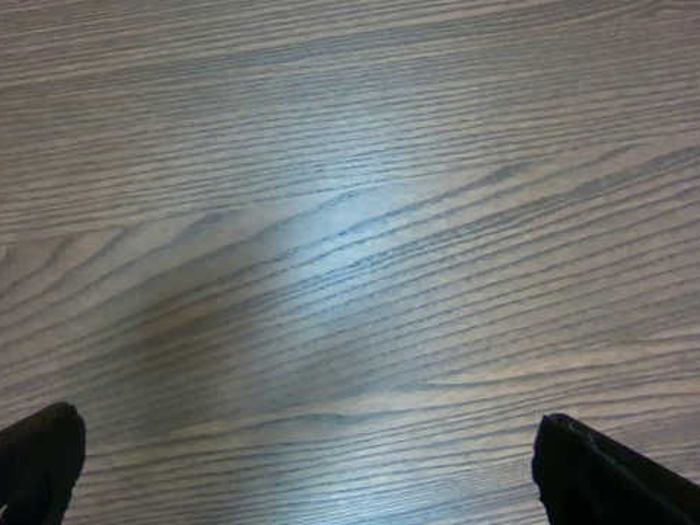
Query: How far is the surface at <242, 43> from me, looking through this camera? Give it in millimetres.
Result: 274 millimetres
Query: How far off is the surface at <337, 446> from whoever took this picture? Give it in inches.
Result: 10.9 inches
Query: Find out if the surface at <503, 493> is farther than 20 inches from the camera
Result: No
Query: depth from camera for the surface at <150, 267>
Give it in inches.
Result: 10.3 inches
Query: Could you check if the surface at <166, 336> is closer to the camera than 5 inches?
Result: No
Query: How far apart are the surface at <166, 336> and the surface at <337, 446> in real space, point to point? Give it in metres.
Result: 0.118 metres
